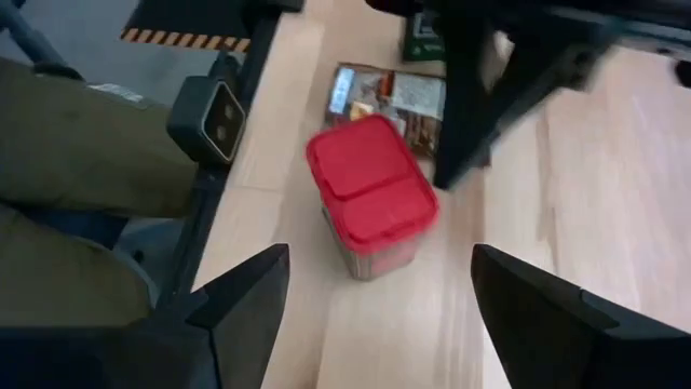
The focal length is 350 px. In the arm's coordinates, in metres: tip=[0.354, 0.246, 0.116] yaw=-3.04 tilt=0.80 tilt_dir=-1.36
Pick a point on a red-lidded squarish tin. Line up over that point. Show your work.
Red-lidded squarish tin: at (378, 193)
Spot straight below the gripper: (386, 305)
Error right in the picture: about -0.001 m
Error up in the picture: about 0.038 m
Picture right, in the arm's axes = (cos(yaw), sin(yaw)) = (cos(-3.04), sin(-3.04)) = (-0.995, -0.101)
Picture up, in the arm's axes = (-sin(yaw), cos(yaw)) = (0.101, -0.995)
Move = error right * picture right + error up * picture up = -0.001 * (-0.995, -0.101) + 0.038 * (0.101, -0.995) = (0.005, -0.038) m
New position = tip + move = (0.354, 0.246) + (0.005, -0.038) = (0.359, 0.208) m
Distance to move = sqrt(0.005^2 + (-0.038)^2) = 0.038 m
Already lined up (within 0.02 m)? 0.038 >= 0.02, so no
